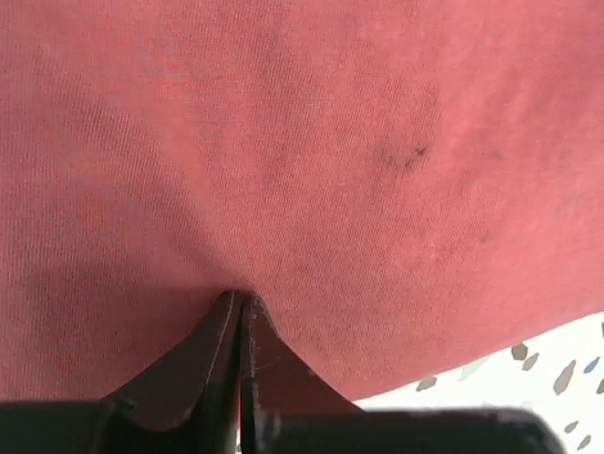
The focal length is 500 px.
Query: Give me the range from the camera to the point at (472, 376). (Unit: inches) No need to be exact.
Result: about 9in
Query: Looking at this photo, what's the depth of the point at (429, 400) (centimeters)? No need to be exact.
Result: about 22cm
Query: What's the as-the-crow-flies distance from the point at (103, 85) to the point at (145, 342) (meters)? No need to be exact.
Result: about 0.07m
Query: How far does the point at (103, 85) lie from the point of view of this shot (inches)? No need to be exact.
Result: about 4in
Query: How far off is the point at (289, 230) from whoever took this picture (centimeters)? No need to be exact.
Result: about 14cm
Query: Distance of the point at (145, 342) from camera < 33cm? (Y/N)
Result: Y
